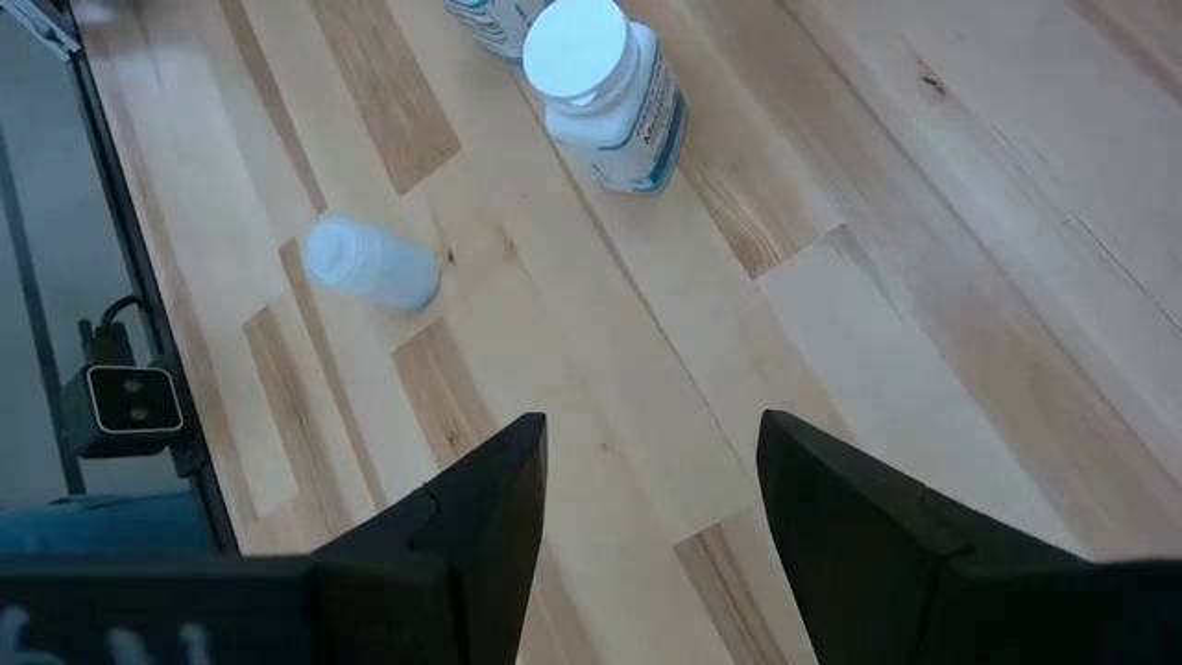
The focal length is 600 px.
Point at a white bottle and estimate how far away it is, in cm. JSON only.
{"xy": [597, 67], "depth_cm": 20.3}
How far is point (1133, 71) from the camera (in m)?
0.219
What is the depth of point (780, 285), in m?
0.254
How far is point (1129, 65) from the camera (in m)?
0.219
